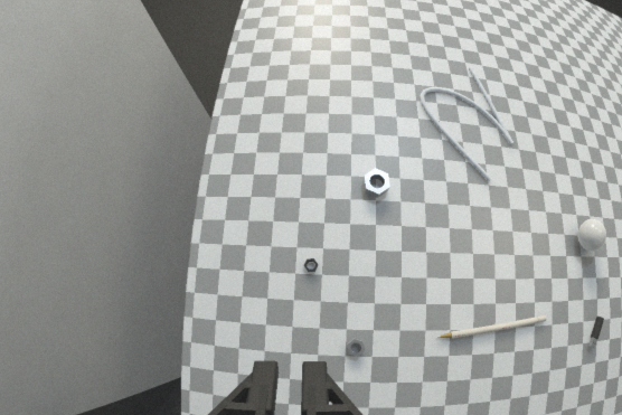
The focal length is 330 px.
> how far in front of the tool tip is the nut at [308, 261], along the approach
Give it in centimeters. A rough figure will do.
Along the tool axis, the nut at [308, 261] sits beyond the tool tip by 20 cm.
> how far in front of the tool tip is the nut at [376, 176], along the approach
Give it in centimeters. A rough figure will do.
Along the tool axis, the nut at [376, 176] sits beyond the tool tip by 24 cm.
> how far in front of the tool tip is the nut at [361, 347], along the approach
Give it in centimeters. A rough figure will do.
Along the tool axis, the nut at [361, 347] sits beyond the tool tip by 14 cm.
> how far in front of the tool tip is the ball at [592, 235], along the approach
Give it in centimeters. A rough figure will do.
Along the tool axis, the ball at [592, 235] sits beyond the tool tip by 17 cm.
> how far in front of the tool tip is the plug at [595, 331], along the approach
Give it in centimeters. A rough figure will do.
Along the tool axis, the plug at [595, 331] sits beyond the tool tip by 12 cm.
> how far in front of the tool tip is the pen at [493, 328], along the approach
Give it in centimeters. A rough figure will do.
Along the tool axis, the pen at [493, 328] sits beyond the tool tip by 14 cm.
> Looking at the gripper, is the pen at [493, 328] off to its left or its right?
Compared with the jaws, the pen at [493, 328] is off to the right.
